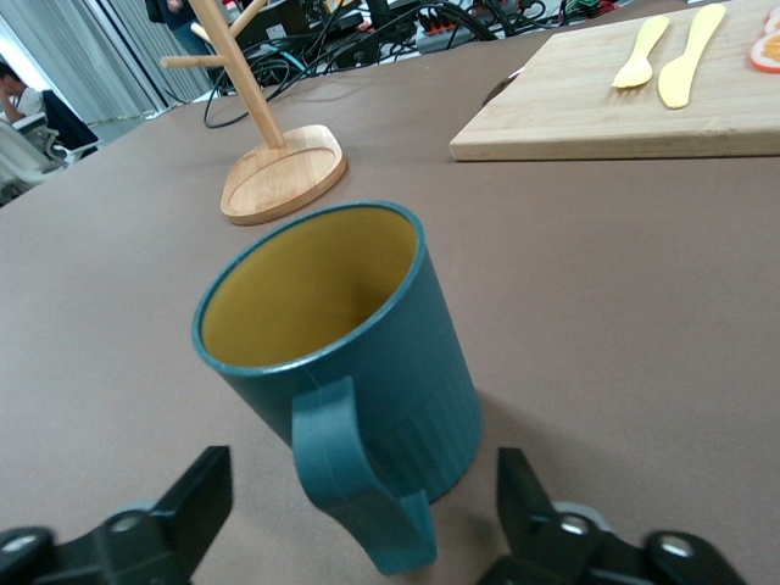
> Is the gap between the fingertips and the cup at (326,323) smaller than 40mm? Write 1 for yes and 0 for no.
0
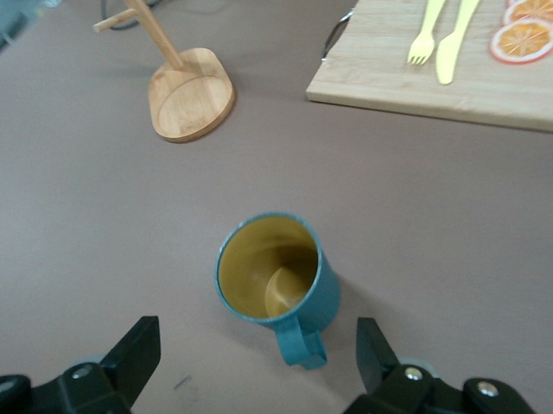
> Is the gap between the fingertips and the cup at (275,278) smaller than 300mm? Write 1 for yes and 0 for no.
1
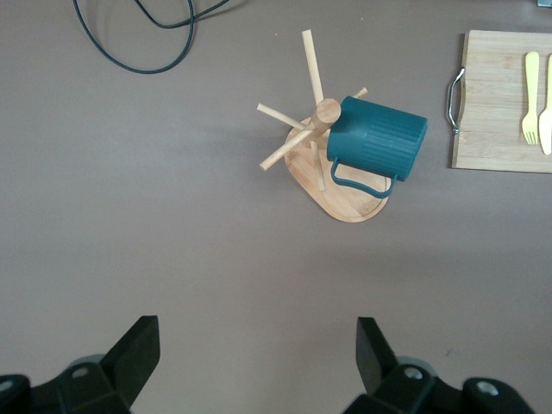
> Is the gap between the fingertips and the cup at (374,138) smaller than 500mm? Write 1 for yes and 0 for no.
1
